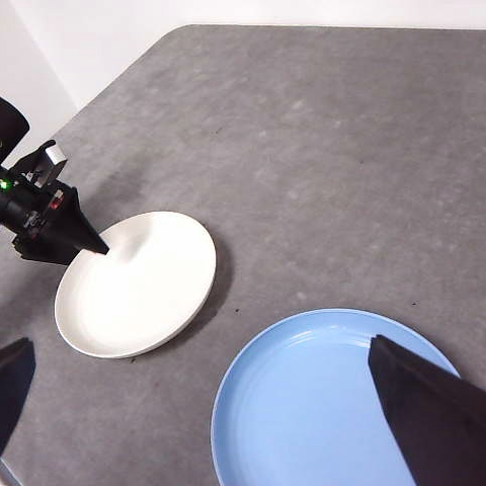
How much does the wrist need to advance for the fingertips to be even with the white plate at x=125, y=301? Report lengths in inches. 14.5 inches
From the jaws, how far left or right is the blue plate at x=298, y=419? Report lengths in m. 0.080 metres right
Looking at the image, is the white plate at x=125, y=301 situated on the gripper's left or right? left
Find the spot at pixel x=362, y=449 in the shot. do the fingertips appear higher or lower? higher
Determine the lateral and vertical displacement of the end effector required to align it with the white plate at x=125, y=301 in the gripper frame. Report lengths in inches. 3.5 inches left / 7.3 inches down
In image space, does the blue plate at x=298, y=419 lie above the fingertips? no
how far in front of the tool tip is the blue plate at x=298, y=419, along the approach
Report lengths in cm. 19.7 centimetres
